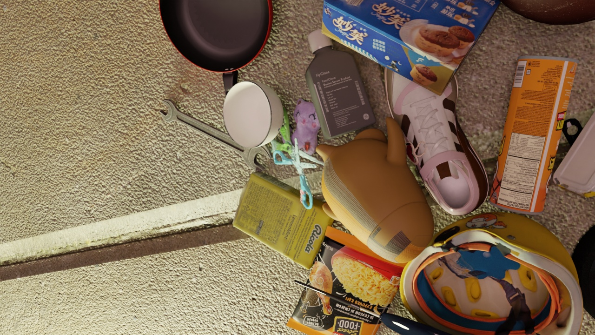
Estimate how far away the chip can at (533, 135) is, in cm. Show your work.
Edge pixels: (550, 57), (513, 212)
Actual size across the line of sight ≈ 22.9 cm
Size in the image = √((550 − 513)² + (212 − 57)²) = 159 px
Focal length ≈ 430 px
Depth = focal length × actual size ÷ size in the image = 430 × 22.9 ÷ 159 = 61.9 cm
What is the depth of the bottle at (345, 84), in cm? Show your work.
Edge pixels: (319, 29), (351, 132)
Actual size across the line of sight ≈ 17.8 cm
Size in the image = √((351 − 319)² + (132 − 29)²) = 108 px
Depth = focal length × actual size ÷ size in the image = 430 × 17.8 ÷ 108 = 70.9 cm
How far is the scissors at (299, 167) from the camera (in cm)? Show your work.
Edge pixels: (271, 142), (313, 206)
Actual size across the line of sight ≈ 13.0 cm
Size in the image = √((313 − 271)² + (206 − 142)²) = 77 px
Depth = focal length × actual size ÷ size in the image = 430 × 13.0 ÷ 77 = 72.6 cm
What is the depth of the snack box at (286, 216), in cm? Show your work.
Edge pixels: (240, 197), (323, 240)
Actual size across the line of sight ≈ 17.4 cm
Size in the image = √((323 − 240)² + (240 − 197)²) = 93 px
Depth = focal length × actual size ÷ size in the image = 430 × 17.4 ÷ 93 = 80.5 cm
